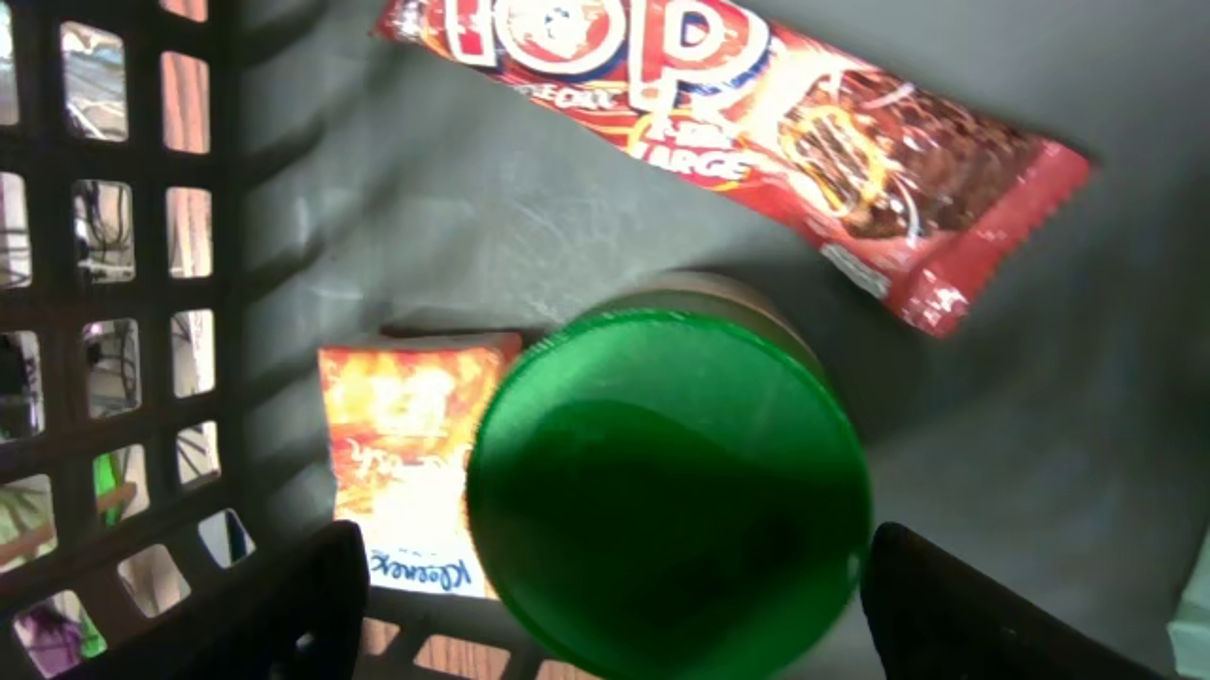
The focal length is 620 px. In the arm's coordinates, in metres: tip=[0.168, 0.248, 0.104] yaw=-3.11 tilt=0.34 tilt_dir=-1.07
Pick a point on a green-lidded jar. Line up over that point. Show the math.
Green-lidded jar: pixel (666, 505)
Where the gripper would land: (602, 556)
Error right in the picture ≈ 0.009 m
Error up in the picture ≈ 0.010 m
Picture right, in the arm's axes = (cos(yaw), sin(yaw)) = (cos(-3.11), sin(-3.11)) = (-1.000, -0.032)
Picture up, in the arm's axes = (-sin(yaw), cos(yaw)) = (0.032, -1.000)
Move = error right × picture right + error up × picture up = 0.009 × (-1.000, -0.032) + 0.010 × (0.032, -1.000) = (-0.009, -0.010) m
Goal = tip + move = (0.168, 0.248) + (-0.009, -0.010) = (0.159, 0.238) m
Distance to move = √((-0.009)² + (-0.010)²) = 0.013 m
Lined up before moving (within 0.02 m)? 0.013 < 0.02, so yes
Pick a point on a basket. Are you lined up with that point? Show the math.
Basket: pixel (114, 284)
Where the gripper would land: (602, 556)
Error right in the picture ≈ -0.133 m
Error up in the picture ≈ 0.037 m
Picture right, in the arm's axes = (cos(yaw), sin(yaw)) = (cos(-3.11), sin(-3.11)) = (-1.000, -0.032)
Picture up, in the arm's axes = (-sin(yaw), cos(yaw)) = (0.032, -1.000)
Move = error right × picture right + error up × picture up = -0.133 × (-1.000, -0.032) + 0.037 × (0.032, -1.000) = (0.134, -0.033) m
Goal = tip + move = (0.168, 0.248) + (0.134, -0.033) = (0.302, 0.215) m
Distance to move = √(0.134² + (-0.033)²) = 0.138 m
Lined up (within 0.02 m)? 0.138 ≥ 0.02, so no
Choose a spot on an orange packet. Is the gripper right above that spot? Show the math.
Orange packet: pixel (407, 450)
Where the gripper would land: (602, 556)
Error right in the picture ≈ -0.063 m
Error up in the picture ≈ -0.007 m, ignoring height (the point only appears above the landing spot because of the viewpoint)
Picture right, in the arm's axes = (cos(yaw), sin(yaw)) = (cos(-3.11), sin(-3.11)) = (-1.000, -0.032)
Picture up, in the arm's axes = (-sin(yaw), cos(yaw)) = (0.032, -1.000)
Move = error right × picture right + error up × picture up = -0.063 × (-1.000, -0.032) + (-0.007) × (0.032, -1.000) = (0.063, 0.009) m
Goal = tip + move = (0.168, 0.248) + (0.063, 0.009) = (0.231, 0.257) m
Distance to move = √(0.063² + 0.009²) = 0.064 m
Lined up (within 0.02 m)? 0.064 ≥ 0.02, so no
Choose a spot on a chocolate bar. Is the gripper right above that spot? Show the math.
Chocolate bar: pixel (757, 131)
Where the gripper would land: (602, 556)
Error right in the picture ≈ 0.024 m
Error up in the picture ≈ 0.074 m
Picture right, in the arm's axes = (cos(yaw), sin(yaw)) = (cos(-3.11), sin(-3.11)) = (-1.000, -0.032)
Picture up, in the arm's axes = (-sin(yaw), cos(yaw)) = (0.032, -1.000)
Move = error right × picture right + error up × picture up = 0.024 × (-1.000, -0.032) + 0.074 × (0.032, -1.000) = (-0.022, -0.075) m
Goal = tip + move = (0.168, 0.248) + (-0.022, -0.075) = (0.146, 0.173) m
Distance to move = √((-0.022)² + (-0.075)²) = 0.078 m
Lined up (within 0.02 m)? 0.078 ≥ 0.02, so no
